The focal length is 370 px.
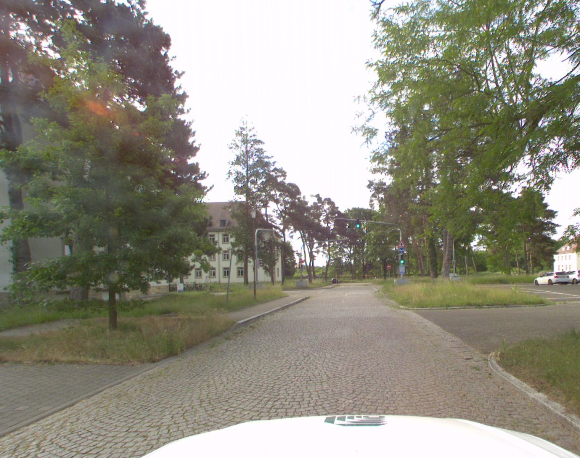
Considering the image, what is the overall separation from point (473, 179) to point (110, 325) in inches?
392

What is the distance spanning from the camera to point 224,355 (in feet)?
25.4

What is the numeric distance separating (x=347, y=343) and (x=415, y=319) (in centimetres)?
541

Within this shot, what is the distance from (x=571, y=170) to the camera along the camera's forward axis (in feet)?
20.2

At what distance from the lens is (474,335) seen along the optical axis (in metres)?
8.24

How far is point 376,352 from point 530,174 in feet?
13.6

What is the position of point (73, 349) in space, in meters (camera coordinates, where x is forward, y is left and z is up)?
(8.64, 4.61, -2.62)

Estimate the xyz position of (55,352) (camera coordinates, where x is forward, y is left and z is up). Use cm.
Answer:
(852, 491, -264)

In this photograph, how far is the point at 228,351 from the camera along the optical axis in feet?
26.7

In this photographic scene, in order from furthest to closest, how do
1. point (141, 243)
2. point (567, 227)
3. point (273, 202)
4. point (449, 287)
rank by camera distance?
point (273, 202) → point (449, 287) → point (141, 243) → point (567, 227)

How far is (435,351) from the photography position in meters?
6.79

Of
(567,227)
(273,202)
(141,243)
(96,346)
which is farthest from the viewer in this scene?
(273,202)

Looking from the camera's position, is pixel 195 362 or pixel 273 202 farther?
pixel 273 202

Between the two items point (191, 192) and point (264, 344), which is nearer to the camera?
point (264, 344)

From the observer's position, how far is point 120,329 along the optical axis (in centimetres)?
1102

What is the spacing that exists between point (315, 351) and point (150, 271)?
4935 mm

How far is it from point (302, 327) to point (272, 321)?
265 cm

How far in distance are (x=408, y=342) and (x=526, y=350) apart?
2760 mm

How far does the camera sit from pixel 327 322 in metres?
12.0

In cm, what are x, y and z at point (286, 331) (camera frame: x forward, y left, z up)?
(1046, 5, -289)

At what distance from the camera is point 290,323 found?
12235 millimetres

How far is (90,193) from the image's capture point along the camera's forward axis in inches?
455
